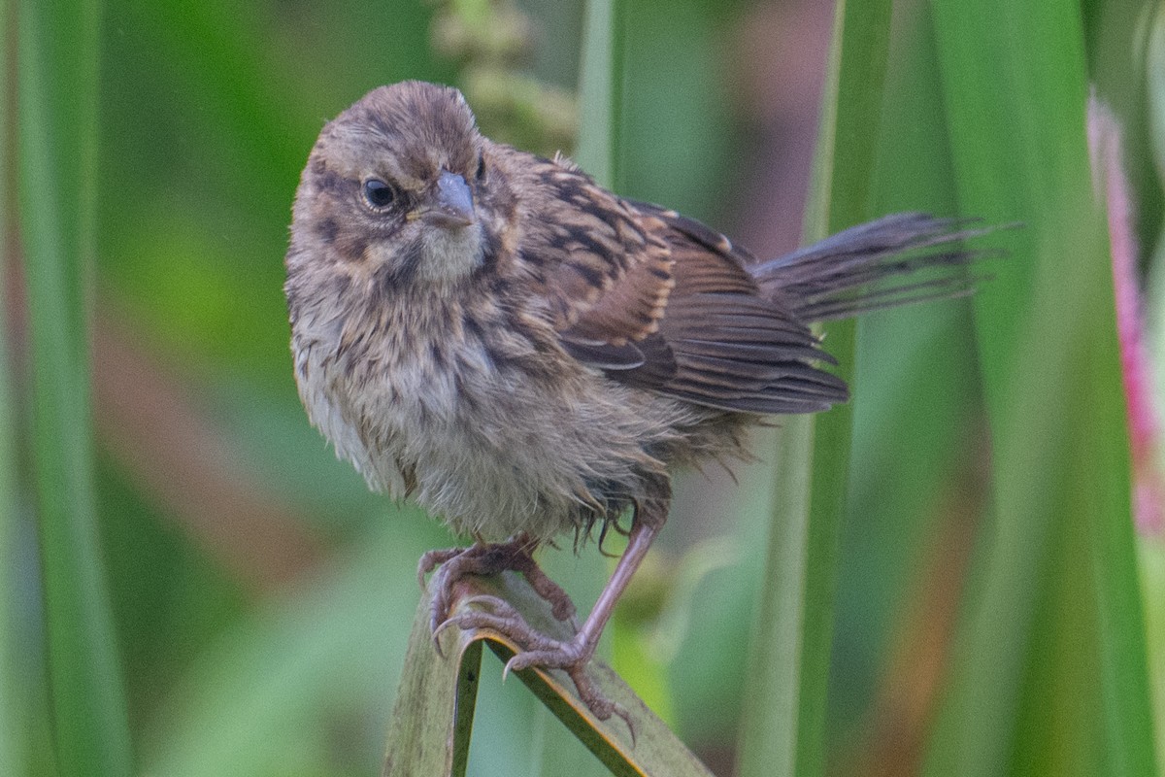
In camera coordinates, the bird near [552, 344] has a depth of 35 centimetres.
